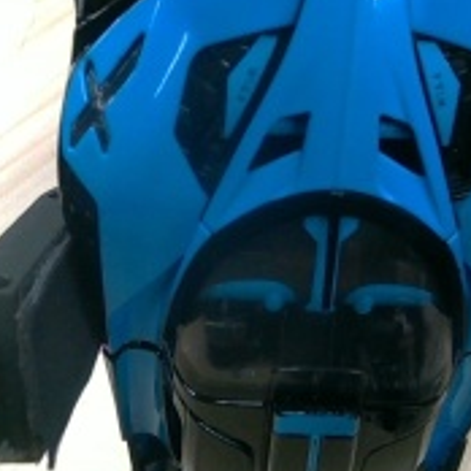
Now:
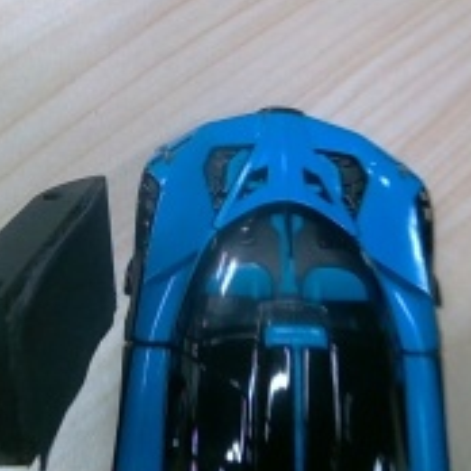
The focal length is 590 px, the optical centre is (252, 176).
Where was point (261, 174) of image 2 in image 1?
moved
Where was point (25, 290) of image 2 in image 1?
on the gripper
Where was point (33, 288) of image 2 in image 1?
on the gripper
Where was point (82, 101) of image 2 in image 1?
out of view
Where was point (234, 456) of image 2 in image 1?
out of view
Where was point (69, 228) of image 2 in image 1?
on the gripper
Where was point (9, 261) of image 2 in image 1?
on the gripper
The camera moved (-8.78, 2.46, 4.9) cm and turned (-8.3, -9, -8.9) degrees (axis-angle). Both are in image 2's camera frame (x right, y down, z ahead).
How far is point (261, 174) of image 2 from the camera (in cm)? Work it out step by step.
In image 1: it moved, so can't triangulate
Depth by eye ≈ 12.0 cm
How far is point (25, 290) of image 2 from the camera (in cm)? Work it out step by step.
In image 1: it moves with the camera, so can't triangulate
Depth by eye ≈ 7.0 cm
